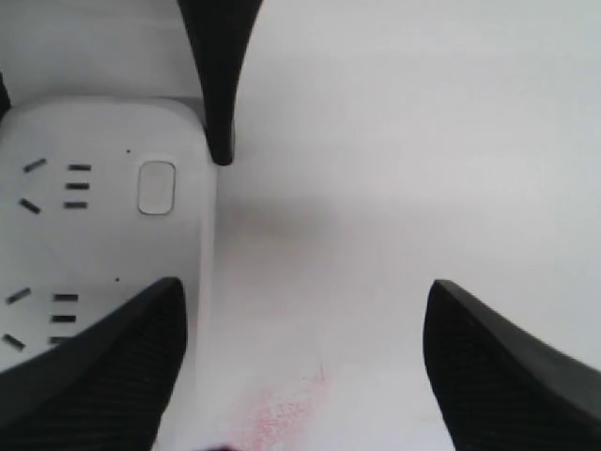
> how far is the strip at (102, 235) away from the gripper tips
Around 2.9in
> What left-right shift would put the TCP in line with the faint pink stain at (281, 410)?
Left 0.3in
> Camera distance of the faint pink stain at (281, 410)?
Around 6.7in
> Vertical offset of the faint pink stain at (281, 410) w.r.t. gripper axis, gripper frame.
Down 2.2in
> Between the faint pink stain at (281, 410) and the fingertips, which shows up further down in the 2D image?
The faint pink stain at (281, 410)
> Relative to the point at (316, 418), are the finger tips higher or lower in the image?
Higher
